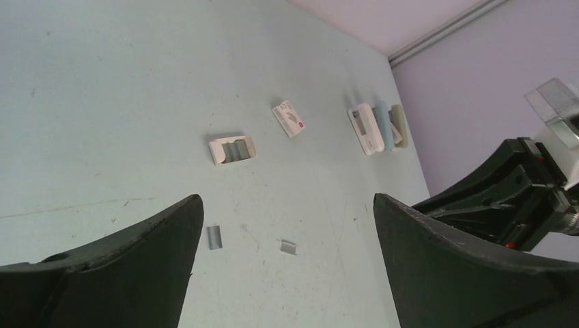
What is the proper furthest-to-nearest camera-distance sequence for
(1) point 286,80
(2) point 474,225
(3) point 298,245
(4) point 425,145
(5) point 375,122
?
(4) point 425,145 → (5) point 375,122 → (1) point 286,80 → (3) point 298,245 → (2) point 474,225

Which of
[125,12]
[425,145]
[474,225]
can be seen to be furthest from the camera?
[425,145]

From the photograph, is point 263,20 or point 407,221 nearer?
point 407,221

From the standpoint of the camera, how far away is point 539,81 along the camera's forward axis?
26.28 inches

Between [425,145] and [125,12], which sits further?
[425,145]

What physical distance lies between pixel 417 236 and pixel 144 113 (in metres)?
0.318

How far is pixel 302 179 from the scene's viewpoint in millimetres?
467

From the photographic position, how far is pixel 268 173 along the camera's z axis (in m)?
0.423

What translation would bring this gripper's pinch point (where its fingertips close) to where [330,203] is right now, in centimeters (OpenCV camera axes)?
(6.9, 4.7, 34.7)

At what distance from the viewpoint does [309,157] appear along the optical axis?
49.6 centimetres

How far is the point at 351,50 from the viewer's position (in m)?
0.724

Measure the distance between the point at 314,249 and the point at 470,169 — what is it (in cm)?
55.7

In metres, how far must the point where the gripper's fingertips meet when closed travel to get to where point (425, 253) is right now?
0.073

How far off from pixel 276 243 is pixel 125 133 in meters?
0.225

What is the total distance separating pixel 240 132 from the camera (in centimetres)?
41.1

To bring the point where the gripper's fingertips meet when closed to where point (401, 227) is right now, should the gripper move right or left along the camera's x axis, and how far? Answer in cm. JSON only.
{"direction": "right", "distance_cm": 4.4}

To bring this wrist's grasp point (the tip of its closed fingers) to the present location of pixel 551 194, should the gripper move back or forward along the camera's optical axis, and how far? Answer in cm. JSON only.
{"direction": "forward", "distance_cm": 8.1}

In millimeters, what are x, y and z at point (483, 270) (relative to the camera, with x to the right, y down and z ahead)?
(43, 24, 65)

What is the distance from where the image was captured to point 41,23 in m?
0.283

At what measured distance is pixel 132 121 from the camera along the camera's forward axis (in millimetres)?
314

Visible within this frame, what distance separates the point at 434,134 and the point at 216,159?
0.693 metres

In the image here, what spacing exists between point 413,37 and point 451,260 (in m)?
0.885

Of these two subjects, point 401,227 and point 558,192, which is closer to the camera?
point 401,227

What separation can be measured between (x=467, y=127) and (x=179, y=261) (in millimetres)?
842

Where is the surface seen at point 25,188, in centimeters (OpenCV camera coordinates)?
(-21.8, 2.0, 23.9)

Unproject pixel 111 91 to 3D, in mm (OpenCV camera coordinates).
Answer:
(-190, -77, 309)

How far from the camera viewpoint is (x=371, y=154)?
63.7 cm
